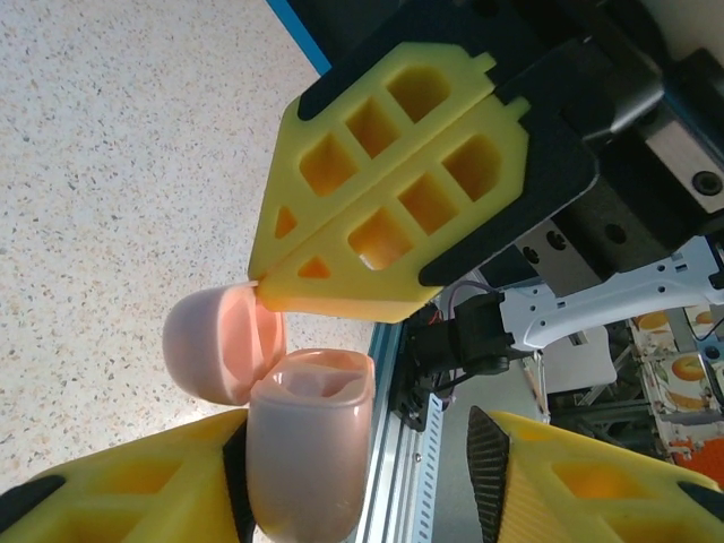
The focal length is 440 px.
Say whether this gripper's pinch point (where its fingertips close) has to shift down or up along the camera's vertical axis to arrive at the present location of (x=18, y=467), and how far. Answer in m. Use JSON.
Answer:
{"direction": "down", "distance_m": 0.068}

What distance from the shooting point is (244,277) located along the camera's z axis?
1.277ft

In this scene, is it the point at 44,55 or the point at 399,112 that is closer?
the point at 399,112

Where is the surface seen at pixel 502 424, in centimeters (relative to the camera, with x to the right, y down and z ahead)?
(2.6, 2.8, 8.0)

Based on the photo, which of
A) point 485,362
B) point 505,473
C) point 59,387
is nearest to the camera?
point 505,473

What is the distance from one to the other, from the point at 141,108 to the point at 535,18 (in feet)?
1.148

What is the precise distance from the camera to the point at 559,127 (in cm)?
8.2

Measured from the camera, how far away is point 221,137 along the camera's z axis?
0.416 metres

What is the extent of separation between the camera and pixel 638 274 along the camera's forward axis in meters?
0.393

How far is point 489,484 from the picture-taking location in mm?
79

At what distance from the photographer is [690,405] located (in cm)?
287.6

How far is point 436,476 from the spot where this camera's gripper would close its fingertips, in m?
0.508

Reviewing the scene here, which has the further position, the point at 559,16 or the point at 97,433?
the point at 97,433

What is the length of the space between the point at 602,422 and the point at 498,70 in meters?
3.717

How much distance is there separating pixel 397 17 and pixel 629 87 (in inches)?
1.83

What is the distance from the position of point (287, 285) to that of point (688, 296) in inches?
15.73

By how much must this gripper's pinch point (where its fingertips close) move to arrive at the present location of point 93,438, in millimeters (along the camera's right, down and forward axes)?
(-160, 65, 165)

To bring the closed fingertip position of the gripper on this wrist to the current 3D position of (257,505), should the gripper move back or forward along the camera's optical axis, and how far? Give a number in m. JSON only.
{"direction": "back", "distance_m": 0.025}

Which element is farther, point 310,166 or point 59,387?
point 59,387

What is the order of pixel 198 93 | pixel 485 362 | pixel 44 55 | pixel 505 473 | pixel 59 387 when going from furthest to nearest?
pixel 485 362 → pixel 198 93 → pixel 44 55 → pixel 59 387 → pixel 505 473

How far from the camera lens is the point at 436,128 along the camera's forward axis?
85 millimetres

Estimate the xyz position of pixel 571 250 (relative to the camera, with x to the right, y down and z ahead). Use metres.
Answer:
(0.059, -0.006, 0.124)

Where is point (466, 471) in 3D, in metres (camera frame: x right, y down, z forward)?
(0.146, 0.279, 0.609)

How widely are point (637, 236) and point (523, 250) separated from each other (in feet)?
0.124

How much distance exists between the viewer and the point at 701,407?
2830mm

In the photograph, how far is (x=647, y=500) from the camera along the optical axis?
2.42 inches
